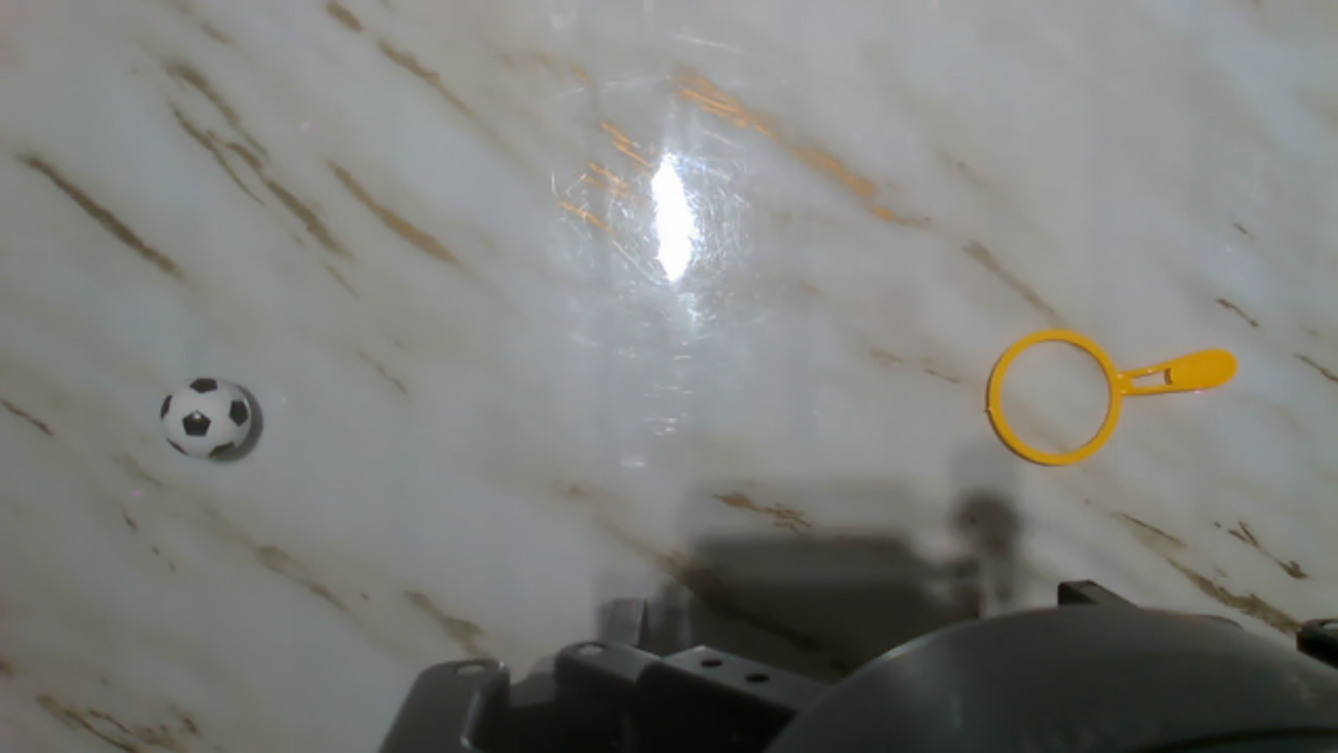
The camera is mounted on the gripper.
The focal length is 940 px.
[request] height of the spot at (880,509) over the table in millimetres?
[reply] around 0 mm
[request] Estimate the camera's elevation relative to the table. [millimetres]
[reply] around 427 mm
